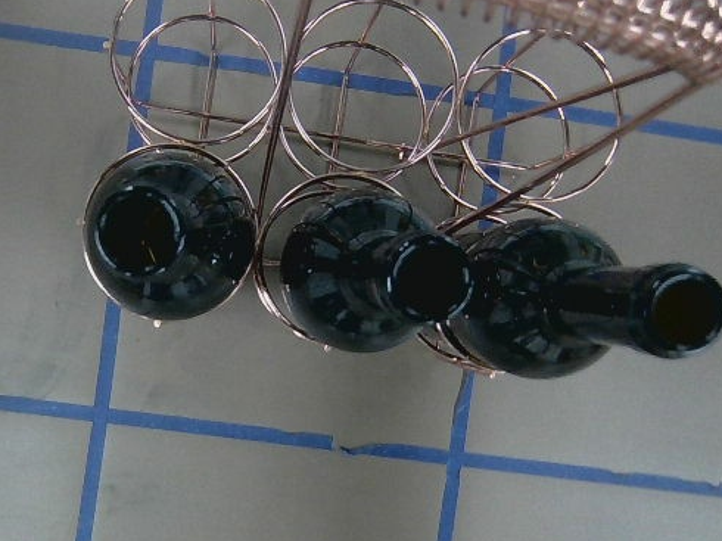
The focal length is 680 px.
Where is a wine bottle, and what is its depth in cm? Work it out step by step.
Location: (554, 299)
Edges: (574, 372), (607, 244)
Size in the image = sqrt((607 - 574)^2 + (372 - 244)^2) = 132 px
Real size ≈ 5.6 cm
Distance = focal length * real size / size in the image = 680 * 5.6 / 132 = 28.8 cm
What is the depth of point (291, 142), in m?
0.45
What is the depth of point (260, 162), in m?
0.45
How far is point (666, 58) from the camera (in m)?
0.14
